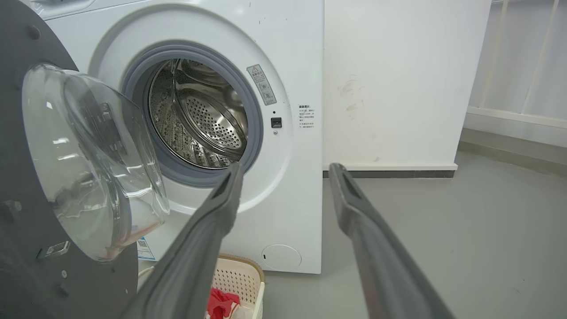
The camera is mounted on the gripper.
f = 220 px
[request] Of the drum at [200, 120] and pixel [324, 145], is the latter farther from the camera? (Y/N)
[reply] Y.
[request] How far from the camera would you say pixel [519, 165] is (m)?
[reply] 1.127 m.
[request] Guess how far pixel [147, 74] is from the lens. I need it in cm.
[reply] 49.2 cm.
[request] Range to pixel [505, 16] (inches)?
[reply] 43.3 in.
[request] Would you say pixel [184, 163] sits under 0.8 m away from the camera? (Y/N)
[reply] Y.
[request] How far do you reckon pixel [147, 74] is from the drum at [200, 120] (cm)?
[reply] 40.1 cm.
